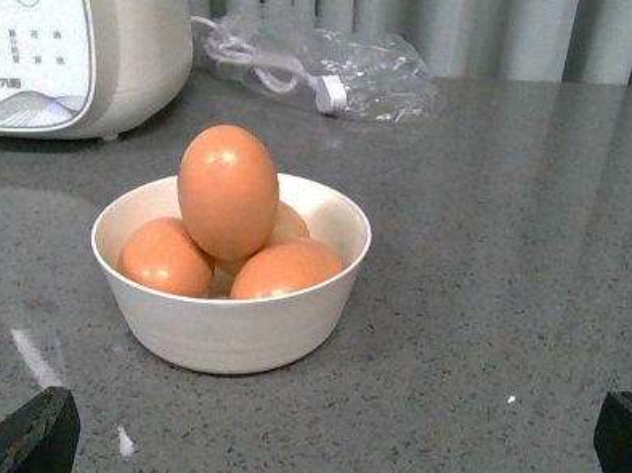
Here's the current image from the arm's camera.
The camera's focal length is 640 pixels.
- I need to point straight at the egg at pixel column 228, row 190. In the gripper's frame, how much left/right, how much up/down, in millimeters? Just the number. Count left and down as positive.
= (26, 31)
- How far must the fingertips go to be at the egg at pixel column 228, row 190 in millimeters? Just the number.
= 163
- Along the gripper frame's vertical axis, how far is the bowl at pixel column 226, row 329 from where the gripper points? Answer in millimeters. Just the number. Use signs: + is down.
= 71
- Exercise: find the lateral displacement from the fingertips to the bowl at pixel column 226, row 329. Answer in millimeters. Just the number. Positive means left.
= 26
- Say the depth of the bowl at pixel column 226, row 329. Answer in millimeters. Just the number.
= 239
